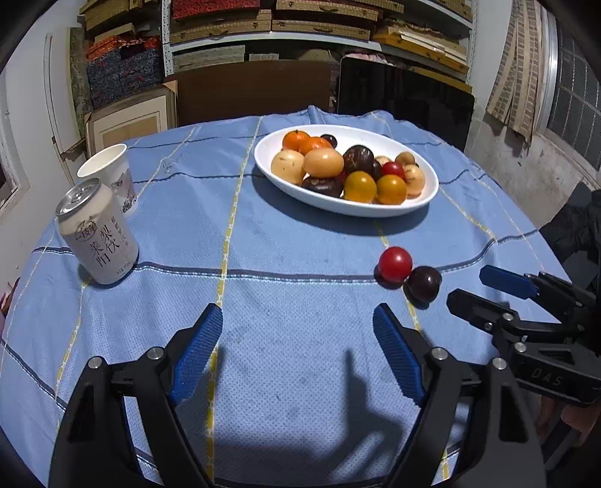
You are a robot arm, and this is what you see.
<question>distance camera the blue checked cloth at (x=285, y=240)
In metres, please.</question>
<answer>0.220 m</answer>
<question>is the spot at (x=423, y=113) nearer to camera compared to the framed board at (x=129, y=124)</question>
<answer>No</answer>
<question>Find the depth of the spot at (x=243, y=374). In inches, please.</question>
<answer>5.3 in</answer>
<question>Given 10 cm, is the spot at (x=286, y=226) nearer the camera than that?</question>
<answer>No</answer>
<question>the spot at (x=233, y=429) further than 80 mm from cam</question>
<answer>Yes</answer>
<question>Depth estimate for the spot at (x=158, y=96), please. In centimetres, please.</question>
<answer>84.8 cm</answer>
